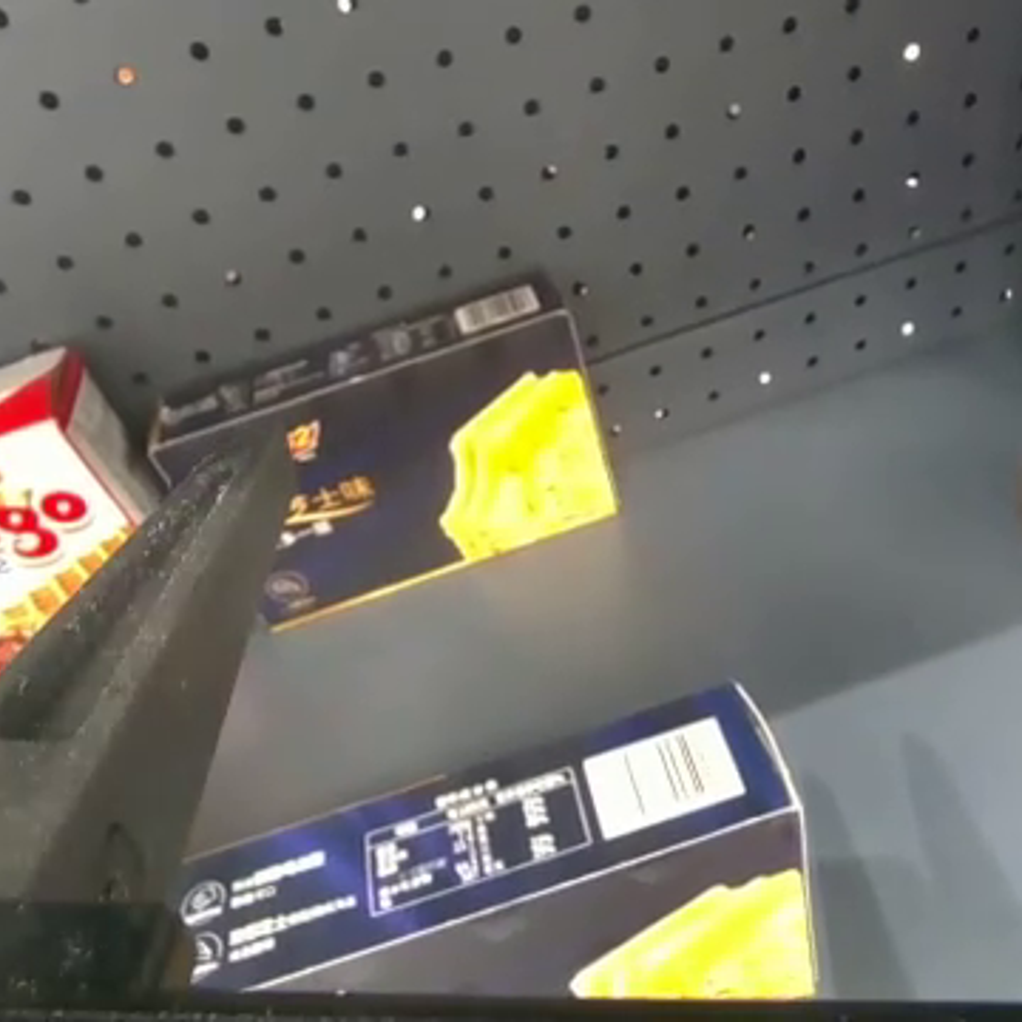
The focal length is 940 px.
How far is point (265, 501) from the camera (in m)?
0.107
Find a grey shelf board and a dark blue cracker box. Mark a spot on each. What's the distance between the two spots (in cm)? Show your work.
Grey shelf board: pixel (810, 569), depth ~ 35.4 cm
Dark blue cracker box: pixel (583, 870), depth ~ 17.7 cm
Gap across the image ~ 9.7 cm
Depth gap = 35.4 - 17.7 = 17.7 cm
Straight-line distance = sqrt(gap across the image**2 + depth gap**2) = sqrt(9.7**2 + 17.7**2) = 20.2 cm
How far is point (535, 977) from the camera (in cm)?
19.4
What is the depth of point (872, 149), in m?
0.361
